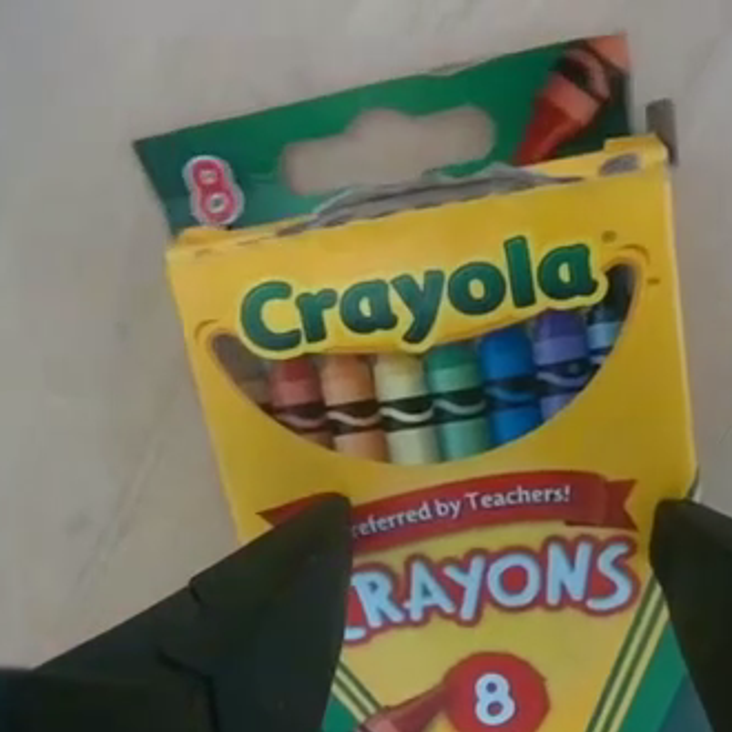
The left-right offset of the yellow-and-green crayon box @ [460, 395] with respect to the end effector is 0.7 centimeters to the left.
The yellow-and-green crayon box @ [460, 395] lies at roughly 10.0 centimeters from the camera.
